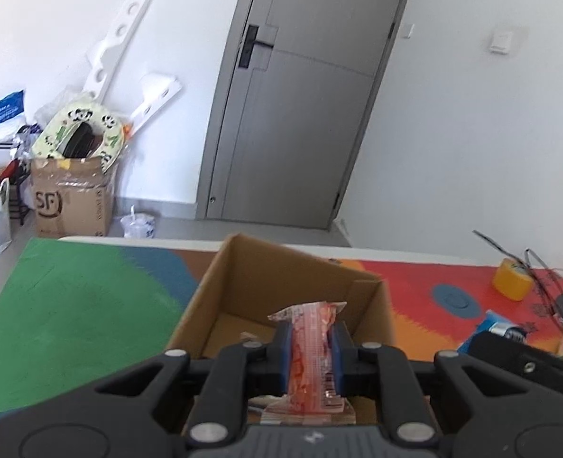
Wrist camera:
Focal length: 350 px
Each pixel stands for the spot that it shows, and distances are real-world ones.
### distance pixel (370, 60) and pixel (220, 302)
185.0 cm

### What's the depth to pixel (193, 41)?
154.4 cm

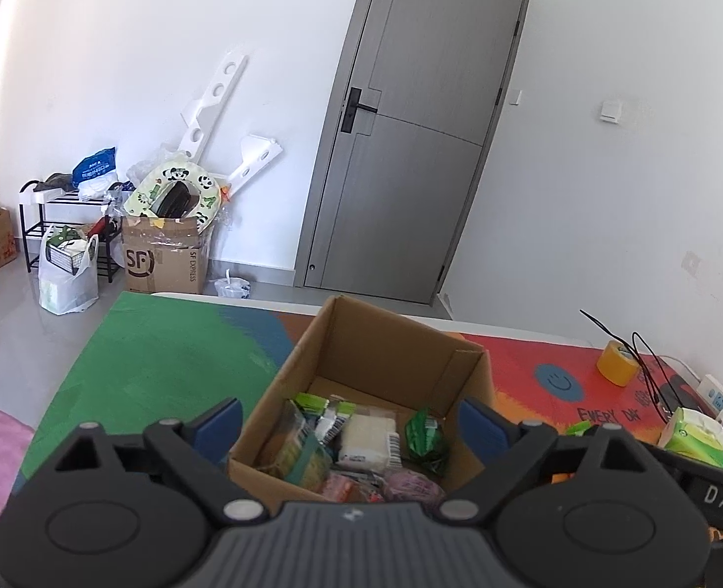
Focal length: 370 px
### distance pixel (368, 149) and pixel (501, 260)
84.9 cm

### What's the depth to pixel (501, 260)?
164.9 cm

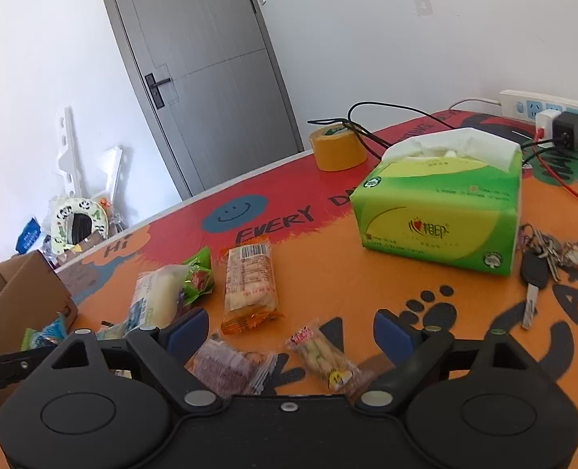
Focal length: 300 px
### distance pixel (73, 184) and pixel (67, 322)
166.1 cm

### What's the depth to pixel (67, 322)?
28.5 cm

